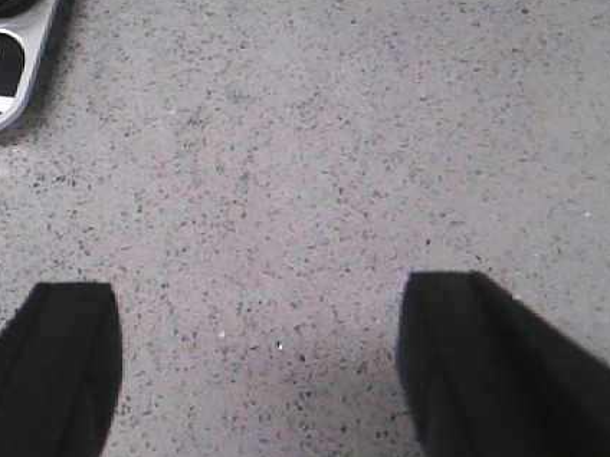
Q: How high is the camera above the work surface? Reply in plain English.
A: The camera is at 28 cm.
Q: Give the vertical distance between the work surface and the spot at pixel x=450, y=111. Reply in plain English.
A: It's 0 cm up.
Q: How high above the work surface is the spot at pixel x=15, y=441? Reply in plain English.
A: Its height is 20 cm.
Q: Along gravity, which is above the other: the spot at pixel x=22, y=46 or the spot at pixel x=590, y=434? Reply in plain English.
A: It's the spot at pixel x=590, y=434.
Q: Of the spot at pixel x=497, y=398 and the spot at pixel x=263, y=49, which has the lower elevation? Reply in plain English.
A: It's the spot at pixel x=263, y=49.
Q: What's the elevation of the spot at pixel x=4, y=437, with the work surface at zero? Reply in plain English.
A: It's 20 cm up.
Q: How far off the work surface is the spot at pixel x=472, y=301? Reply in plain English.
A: It's 17 cm up.
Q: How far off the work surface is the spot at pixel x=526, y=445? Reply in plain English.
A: Its height is 19 cm.
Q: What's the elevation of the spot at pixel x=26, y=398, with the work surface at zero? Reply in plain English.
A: It's 20 cm up.
